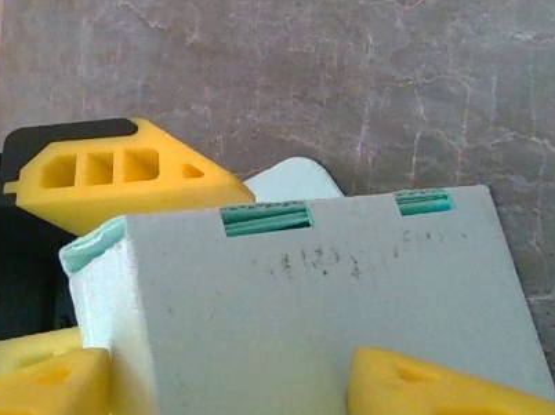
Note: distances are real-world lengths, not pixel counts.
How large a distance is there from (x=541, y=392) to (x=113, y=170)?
11.8 cm

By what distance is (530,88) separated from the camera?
0.135 metres

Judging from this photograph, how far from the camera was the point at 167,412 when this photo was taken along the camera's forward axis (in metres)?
0.078

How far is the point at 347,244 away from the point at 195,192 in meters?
0.050

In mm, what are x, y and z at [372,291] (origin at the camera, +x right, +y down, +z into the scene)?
(18, 16, 105)

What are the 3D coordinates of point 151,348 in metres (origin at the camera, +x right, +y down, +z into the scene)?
(-0.019, 0.021, 0.080)

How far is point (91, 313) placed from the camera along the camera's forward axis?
101 millimetres

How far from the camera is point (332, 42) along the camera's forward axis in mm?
184

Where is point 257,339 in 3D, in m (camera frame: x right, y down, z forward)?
(-0.003, 0.021, 0.088)

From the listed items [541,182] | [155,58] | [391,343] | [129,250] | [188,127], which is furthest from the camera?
[155,58]

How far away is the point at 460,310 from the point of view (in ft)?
0.385

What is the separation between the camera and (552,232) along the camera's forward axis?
0.440ft

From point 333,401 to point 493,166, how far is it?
82 mm

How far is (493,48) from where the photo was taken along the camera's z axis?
141 millimetres

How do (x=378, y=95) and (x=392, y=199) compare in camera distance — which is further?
(x=378, y=95)

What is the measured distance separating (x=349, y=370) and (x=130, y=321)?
3.8cm

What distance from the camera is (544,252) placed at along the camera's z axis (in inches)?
5.36

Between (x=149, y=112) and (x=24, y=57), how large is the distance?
0.275 metres

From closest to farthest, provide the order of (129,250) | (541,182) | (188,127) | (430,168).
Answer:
(129,250) < (541,182) < (430,168) < (188,127)

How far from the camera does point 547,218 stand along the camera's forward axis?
135 mm

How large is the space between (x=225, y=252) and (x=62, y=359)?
0.101 feet

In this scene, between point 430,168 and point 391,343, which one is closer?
point 391,343

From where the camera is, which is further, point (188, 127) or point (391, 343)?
point (188, 127)
